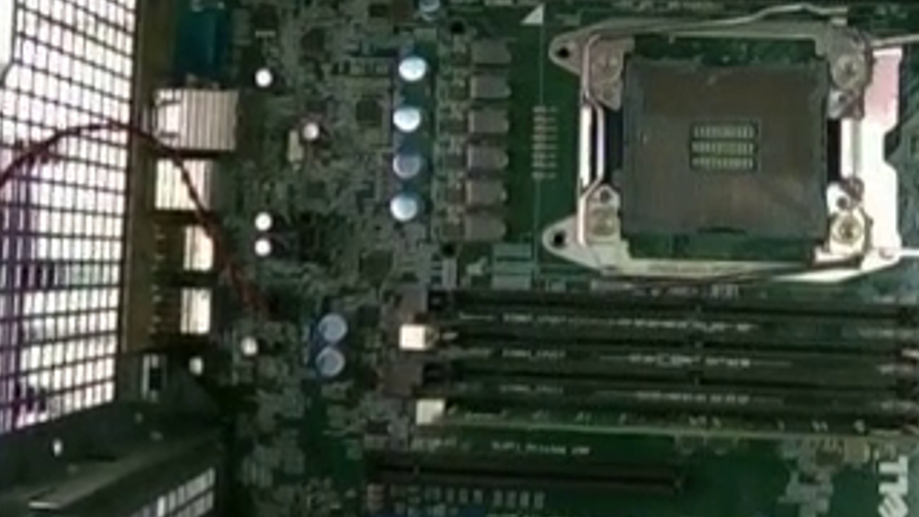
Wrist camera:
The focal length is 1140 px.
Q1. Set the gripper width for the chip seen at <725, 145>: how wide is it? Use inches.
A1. ~2.3in

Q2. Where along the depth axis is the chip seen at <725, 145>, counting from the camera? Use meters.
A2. ~0.330m

